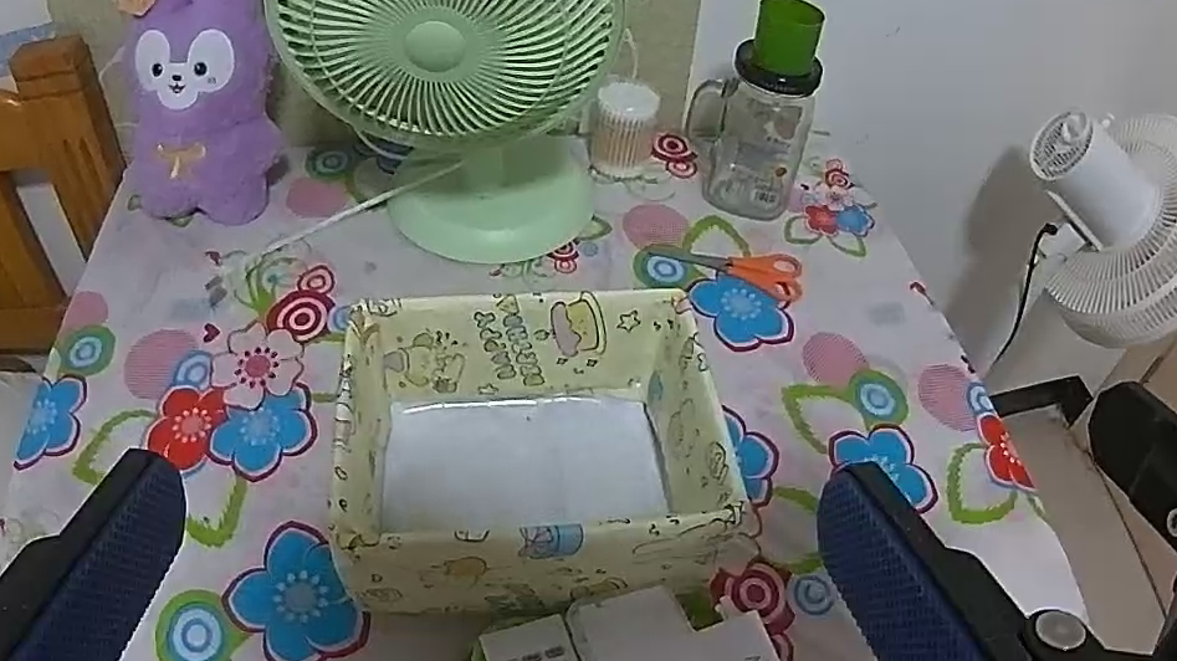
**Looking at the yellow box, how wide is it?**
Around 197 millimeters

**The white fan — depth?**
Around 616 millimeters

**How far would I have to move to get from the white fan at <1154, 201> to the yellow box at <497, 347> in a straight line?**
Around 757 millimeters

